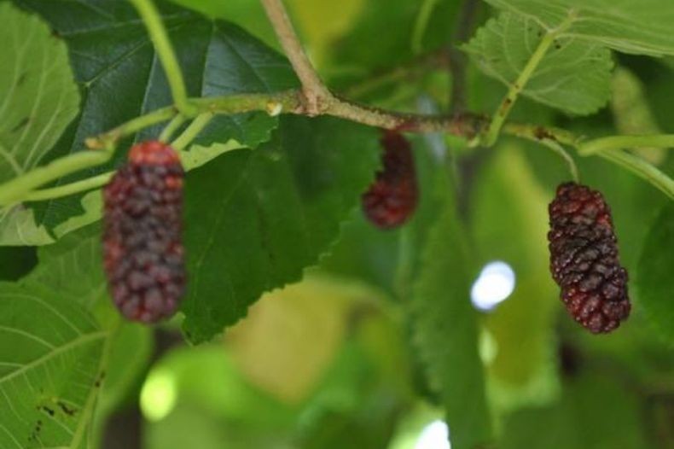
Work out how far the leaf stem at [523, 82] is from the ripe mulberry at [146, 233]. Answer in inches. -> 3.3 in
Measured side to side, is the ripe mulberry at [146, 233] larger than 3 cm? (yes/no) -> no
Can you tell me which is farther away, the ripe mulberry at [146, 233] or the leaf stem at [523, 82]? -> the leaf stem
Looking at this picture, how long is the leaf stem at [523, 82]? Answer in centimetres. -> 2.6 cm
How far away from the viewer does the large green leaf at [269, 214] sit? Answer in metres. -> 0.392 m
